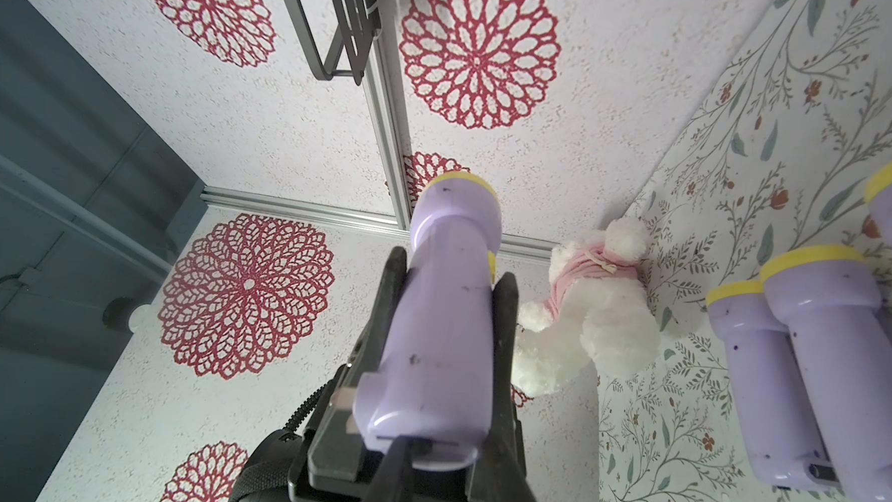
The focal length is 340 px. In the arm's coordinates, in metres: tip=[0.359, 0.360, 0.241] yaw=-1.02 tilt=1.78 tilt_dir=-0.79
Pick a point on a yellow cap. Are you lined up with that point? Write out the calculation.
Yellow cap: at (792, 259)
Spot straight below the gripper: (451, 456)
Gap right in the picture ≈ 0.159 m
Gap up in the picture ≈ 0.026 m
Picture right, in the arm's axes = (cos(yaw), sin(yaw)) = (cos(-1.02), sin(-1.02)) = (0.523, -0.852)
Picture up, in the arm's axes = (-sin(yaw), cos(yaw)) = (0.852, 0.523)
Move = gap right × picture right + gap up × picture up = 0.159 × (0.523, -0.852) + 0.026 × (0.852, 0.523) = (0.105, -0.122) m
Target = tip + move = (0.359, 0.360) + (0.105, -0.122) = (0.464, 0.238) m
Distance to move = √(0.105² + (-0.122)²) = 0.161 m
Lined up (within 0.02 m)? 0.161 ≥ 0.02, so no
